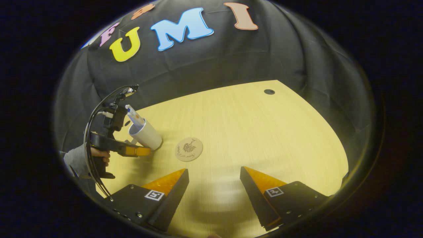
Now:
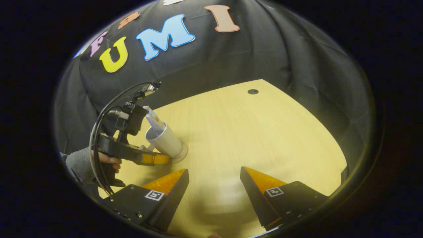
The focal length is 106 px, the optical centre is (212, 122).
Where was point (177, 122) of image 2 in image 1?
[190, 116]
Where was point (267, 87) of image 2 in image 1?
[283, 88]
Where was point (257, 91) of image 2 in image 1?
[273, 91]
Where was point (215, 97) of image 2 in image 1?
[231, 93]
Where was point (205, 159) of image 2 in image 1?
[221, 158]
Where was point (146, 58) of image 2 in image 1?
[159, 48]
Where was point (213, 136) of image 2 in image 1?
[230, 134]
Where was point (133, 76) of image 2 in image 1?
[143, 66]
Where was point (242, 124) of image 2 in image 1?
[260, 123]
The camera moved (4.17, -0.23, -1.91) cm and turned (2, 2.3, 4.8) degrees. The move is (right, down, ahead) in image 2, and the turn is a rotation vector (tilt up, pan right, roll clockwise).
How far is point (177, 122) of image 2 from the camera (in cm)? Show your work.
In image 1: (190, 116)
Lens distortion: small
Without the rotation = (190, 116) rotated by (-2, -2.3, -4.8) degrees = (185, 122)
Shift in x = 185 − 177 = 8 px, too small to triangulate
Depth ≈ 44.8 cm
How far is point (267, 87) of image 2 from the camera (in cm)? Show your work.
In image 1: (283, 88)
Lens distortion: too large to triangulate
Depth ≈ 49.9 cm
